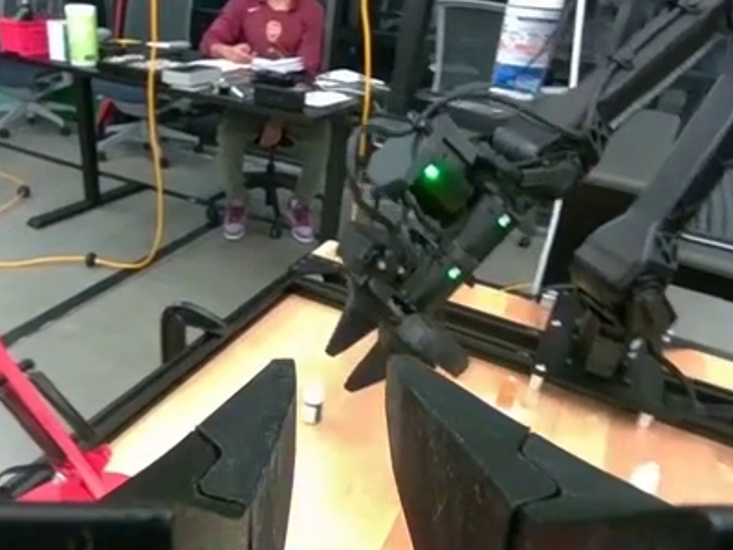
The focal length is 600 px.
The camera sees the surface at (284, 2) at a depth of 2612 mm.
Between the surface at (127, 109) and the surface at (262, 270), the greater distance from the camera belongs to the surface at (127, 109).
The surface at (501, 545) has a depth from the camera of 64 mm.
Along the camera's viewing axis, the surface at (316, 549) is 437 mm out.
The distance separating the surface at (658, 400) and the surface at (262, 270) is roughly 2165 mm.
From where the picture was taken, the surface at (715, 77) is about 564 mm away.
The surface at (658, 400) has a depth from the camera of 640 mm.
